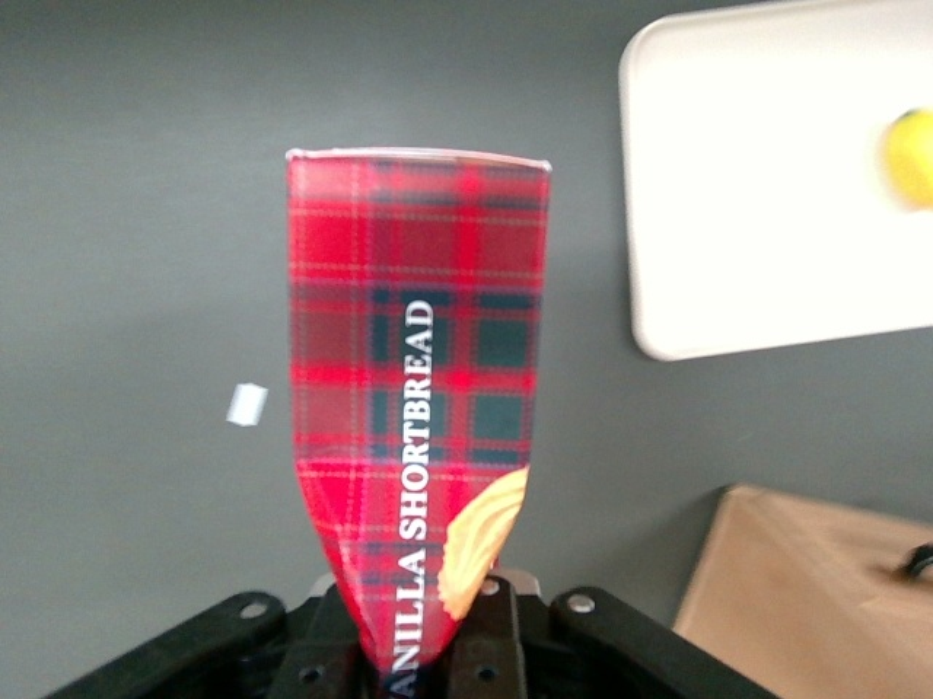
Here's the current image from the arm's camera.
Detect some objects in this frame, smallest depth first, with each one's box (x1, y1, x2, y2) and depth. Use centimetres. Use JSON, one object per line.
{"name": "wooden box", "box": [675, 485, 933, 699], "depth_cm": 40.6}
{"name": "white tray", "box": [620, 0, 933, 360], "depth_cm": 45.9}
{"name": "small white paper piece", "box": [226, 383, 268, 427], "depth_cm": 48.9}

